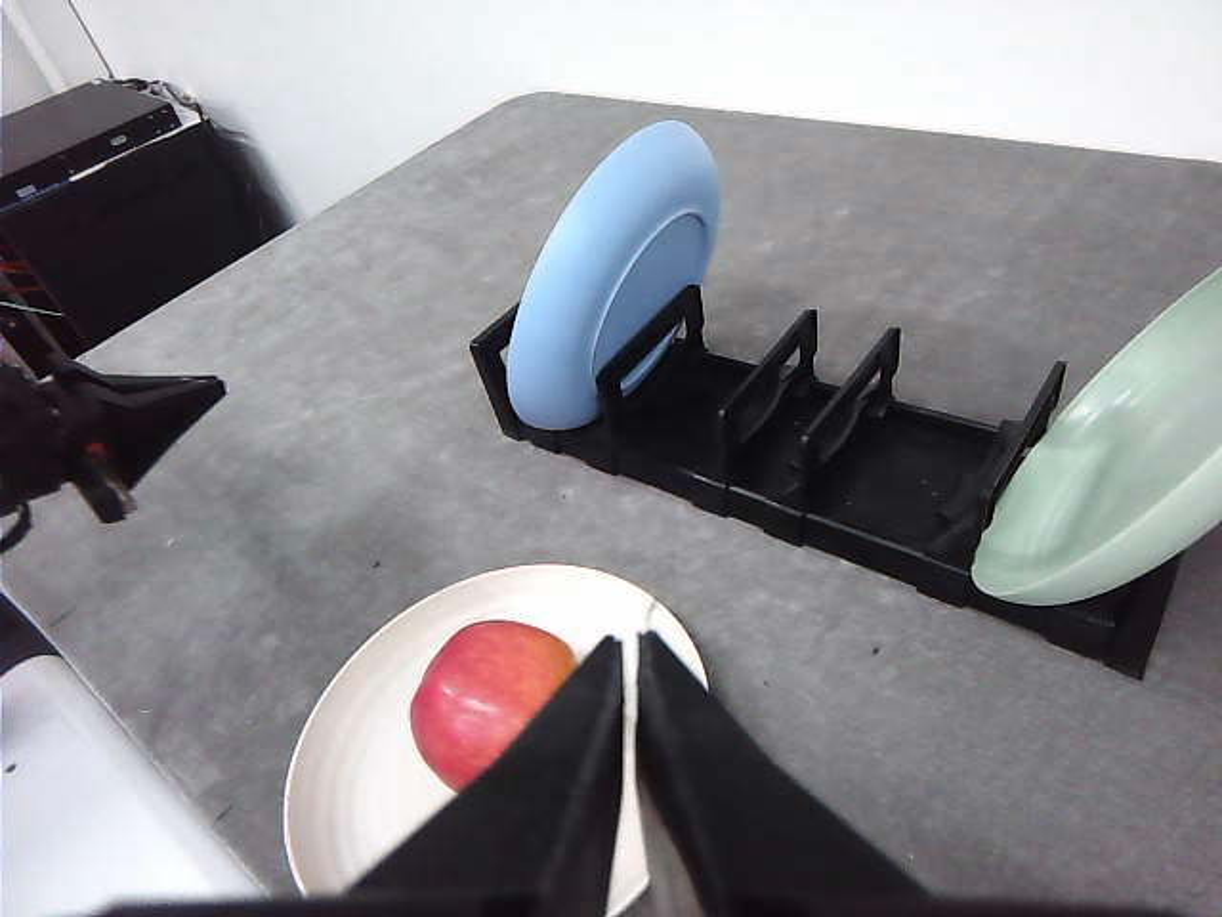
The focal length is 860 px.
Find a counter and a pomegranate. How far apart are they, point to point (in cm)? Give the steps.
Counter: at (346, 383), depth ≈ 69.1 cm
Pomegranate: at (491, 698), depth ≈ 37.3 cm
Offset in the image plane ≈ 23.3 cm
Depth offset = 69.1 − 37.3 = 31.8 cm
Total distance = √(offset in the image plane² + depth offset²) = √(23.3² + 31.8²) = 39.4 cm
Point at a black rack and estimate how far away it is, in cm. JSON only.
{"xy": [841, 480], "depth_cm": 49.9}
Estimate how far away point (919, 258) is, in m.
0.66
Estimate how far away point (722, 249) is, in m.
0.73
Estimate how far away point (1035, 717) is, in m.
0.38
